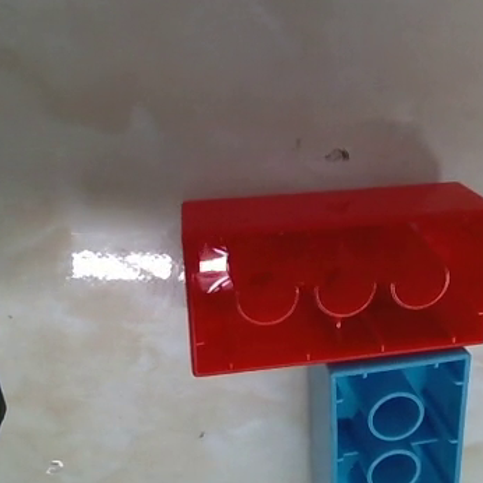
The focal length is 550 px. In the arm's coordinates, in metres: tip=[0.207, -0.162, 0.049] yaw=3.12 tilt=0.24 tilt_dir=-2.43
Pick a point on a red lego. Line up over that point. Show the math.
Red lego: at (370, 272)
Where the gripper would land: (250, 329)
Gap right in the picture ≈ 0.025 m
Gap up in the picture ≈ 0.011 m
Picture right, in the arm's axes = (cos(yaw), sin(yaw)) = (cos(3.12), sin(3.12)) = (-1.000, 0.022)
Picture up, in the arm's axes = (-sin(yaw), cos(yaw)) = (-0.022, -1.000)
Move = gap right · picture right + gap up · picture up = 0.025 · (-1.000, 0.022) + 0.011 · (-0.022, -1.000) = (-0.025, -0.010) m
Goal = tip + move = (0.207, -0.162) + (-0.025, -0.010) = (0.182, -0.172) m
Length of the move = √((-0.025)² + (-0.010)²) = 0.027 m
Already lined up (within 0.02 m)? 0.027 ≥ 0.02, so no
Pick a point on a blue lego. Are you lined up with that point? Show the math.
Blue lego: at (388, 418)
Where the gripper would land: (250, 329)
Gap right in the picture ≈ 0.033 m
Gap up in the picture ≈ -0.027 m
Picture right, in the arm's axes = (cos(yaw), sin(yaw)) = (cos(3.12), sin(3.12)) = (-1.000, 0.022)
Picture up, in the arm's axes = (-sin(yaw), cos(yaw)) = (-0.022, -1.000)
Move = gap right · picture right + gap up · picture up = 0.033 · (-1.000, 0.022) + (-0.027) · (-0.022, -1.000) = (-0.032, 0.028) m
Goal = tip + move = (0.207, -0.162) + (-0.032, 0.028) = (0.175, -0.134) m
Length of the move = √((-0.032)² + 0.028²) = 0.043 m
Lined up (within 0.02 m)? 0.043 ≥ 0.02, so no
